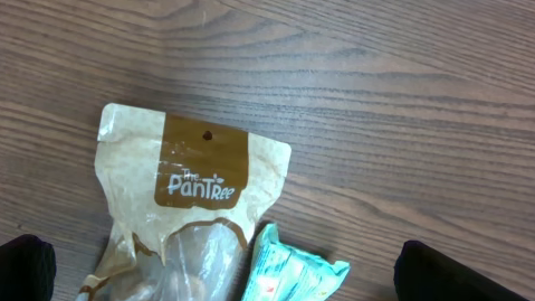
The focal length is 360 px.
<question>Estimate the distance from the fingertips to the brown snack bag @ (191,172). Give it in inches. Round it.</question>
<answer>6in</answer>
